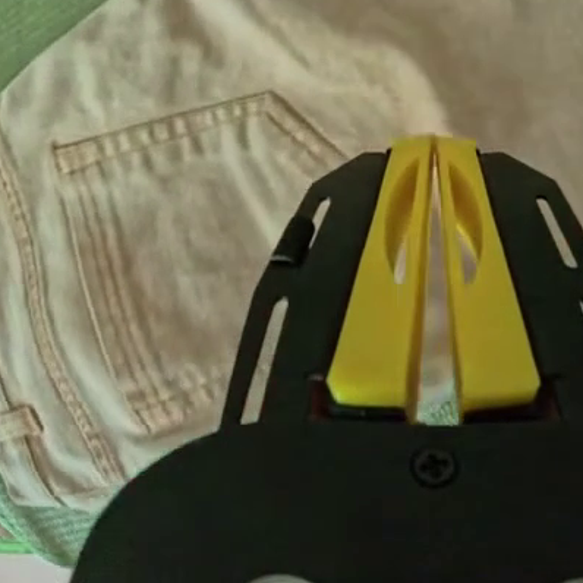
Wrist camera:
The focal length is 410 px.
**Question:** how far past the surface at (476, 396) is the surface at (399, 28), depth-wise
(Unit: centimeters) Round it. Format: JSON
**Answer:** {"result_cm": 10}

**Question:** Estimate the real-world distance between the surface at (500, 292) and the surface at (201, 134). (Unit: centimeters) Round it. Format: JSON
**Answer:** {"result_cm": 16}

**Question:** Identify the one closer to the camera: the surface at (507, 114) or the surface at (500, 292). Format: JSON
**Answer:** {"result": "surface at (500, 292)"}

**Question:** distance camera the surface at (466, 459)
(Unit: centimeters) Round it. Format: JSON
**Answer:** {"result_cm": 5}

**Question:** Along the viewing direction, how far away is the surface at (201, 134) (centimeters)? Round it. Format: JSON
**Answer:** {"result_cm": 18}

